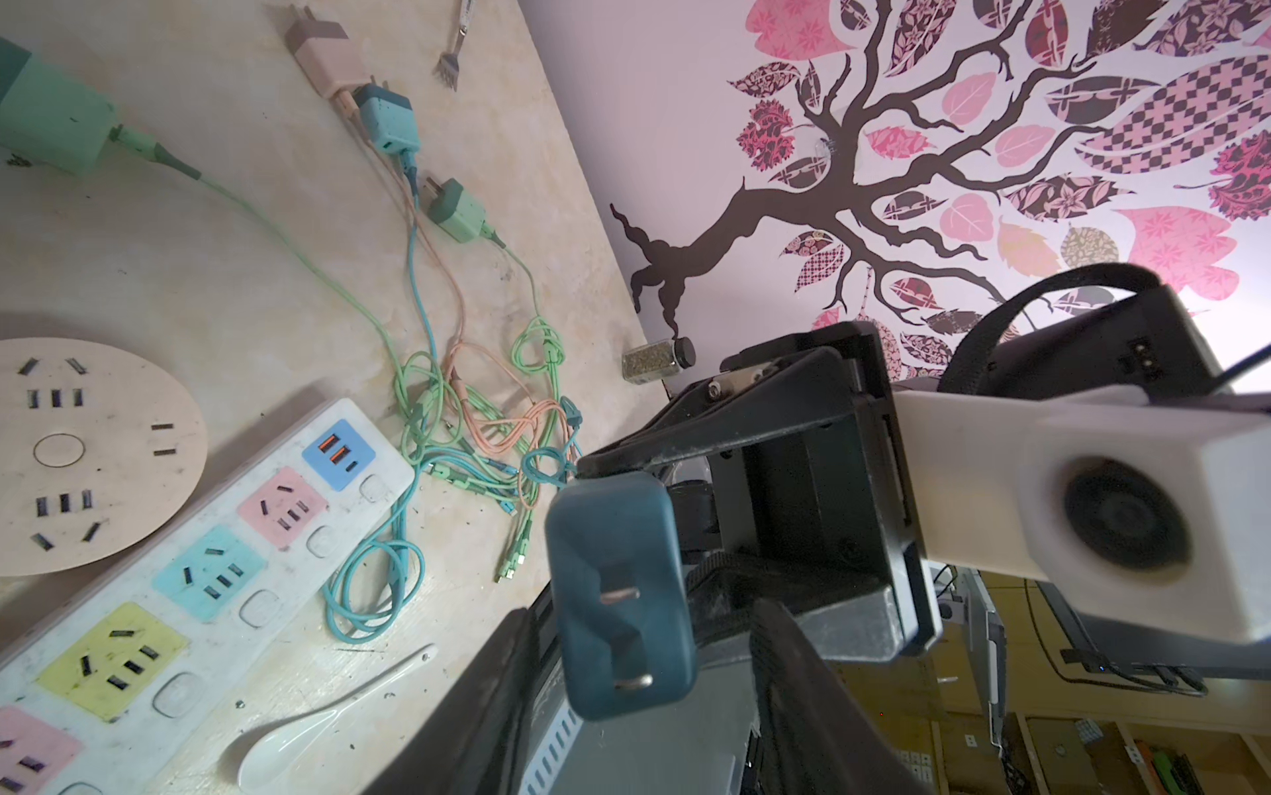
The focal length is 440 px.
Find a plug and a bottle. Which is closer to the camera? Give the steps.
Plug: at (324, 51), depth ≈ 35.6 cm
Bottle: at (651, 362), depth ≈ 65.9 cm
Compare the depths: 35.6 < 65.9
Answer: plug
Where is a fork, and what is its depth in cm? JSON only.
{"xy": [447, 64], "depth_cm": 50.2}
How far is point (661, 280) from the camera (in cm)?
79.7
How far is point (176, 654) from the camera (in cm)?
21.9
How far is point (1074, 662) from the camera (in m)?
0.542
